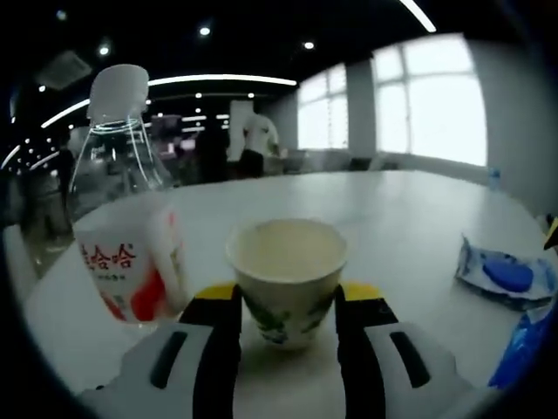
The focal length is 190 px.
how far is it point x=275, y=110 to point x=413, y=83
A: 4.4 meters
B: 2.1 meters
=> A: 4.4 meters
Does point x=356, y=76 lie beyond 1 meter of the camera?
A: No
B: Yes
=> B: Yes
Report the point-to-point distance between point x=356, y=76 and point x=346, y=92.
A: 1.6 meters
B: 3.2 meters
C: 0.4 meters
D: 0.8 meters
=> C: 0.4 meters
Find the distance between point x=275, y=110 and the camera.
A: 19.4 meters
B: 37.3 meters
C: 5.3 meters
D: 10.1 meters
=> C: 5.3 meters
